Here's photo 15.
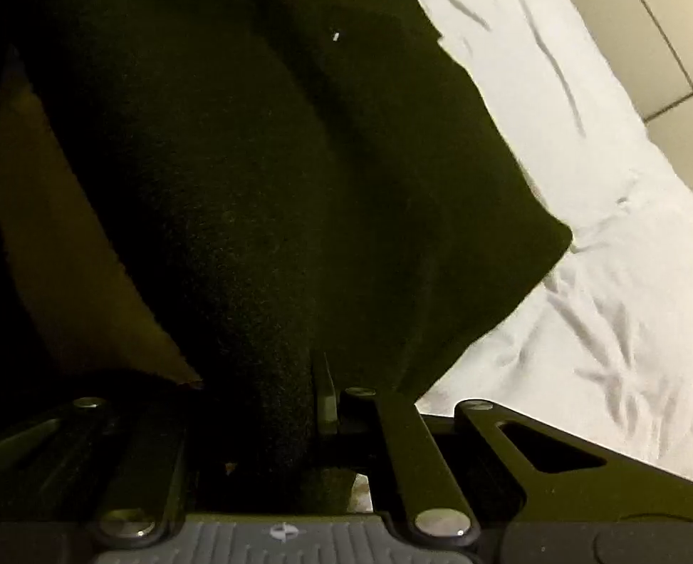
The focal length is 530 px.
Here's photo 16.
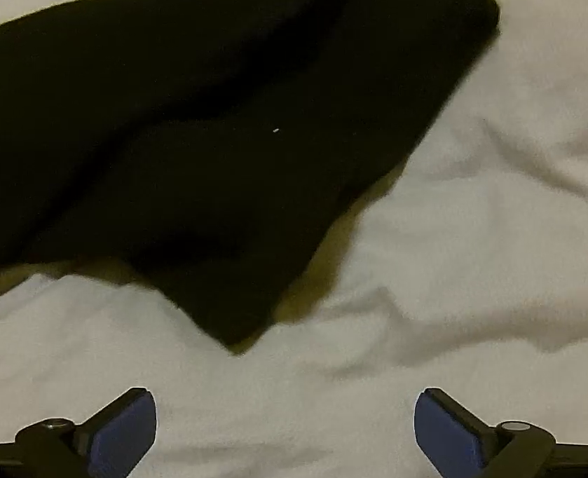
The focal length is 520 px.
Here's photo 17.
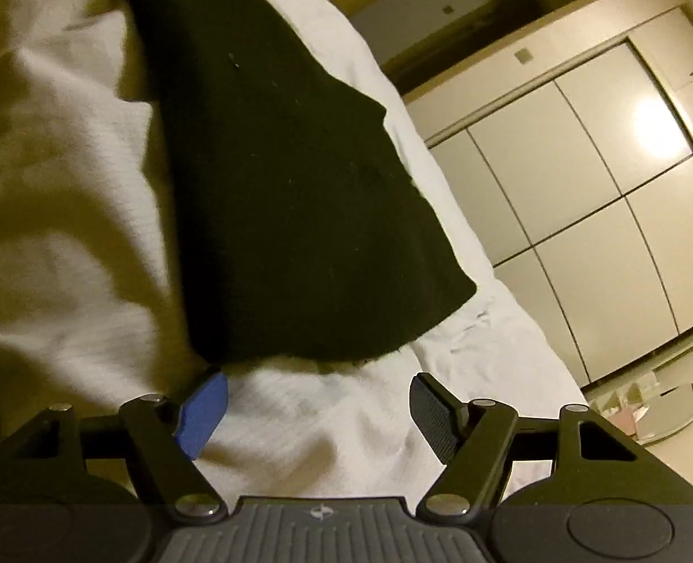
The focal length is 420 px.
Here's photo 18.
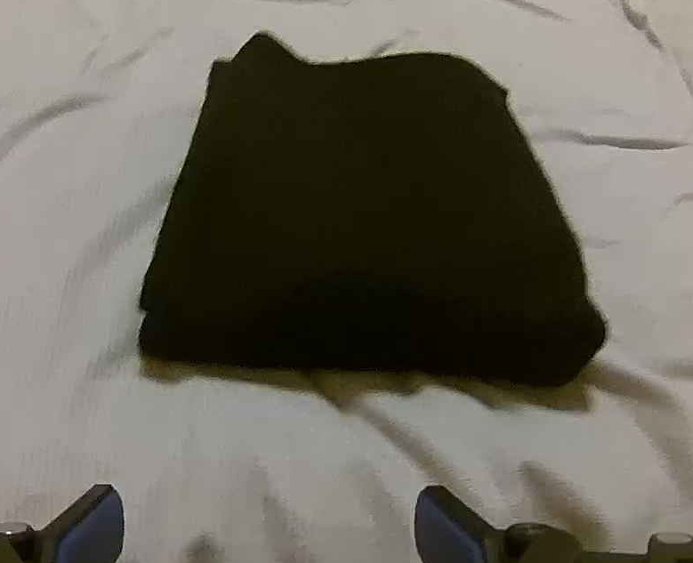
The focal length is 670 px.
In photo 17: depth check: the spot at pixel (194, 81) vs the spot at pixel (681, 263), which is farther the spot at pixel (681, 263)
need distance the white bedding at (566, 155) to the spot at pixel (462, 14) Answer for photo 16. 0.114 m
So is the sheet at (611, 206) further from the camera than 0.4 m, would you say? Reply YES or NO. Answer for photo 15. YES
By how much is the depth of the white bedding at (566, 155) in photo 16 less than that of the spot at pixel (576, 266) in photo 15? 0.246 m
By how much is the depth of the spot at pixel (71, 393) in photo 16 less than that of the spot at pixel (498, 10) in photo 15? 0.444 m
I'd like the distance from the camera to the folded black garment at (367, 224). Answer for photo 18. 0.305 m
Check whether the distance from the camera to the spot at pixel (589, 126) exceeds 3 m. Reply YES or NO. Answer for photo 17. NO
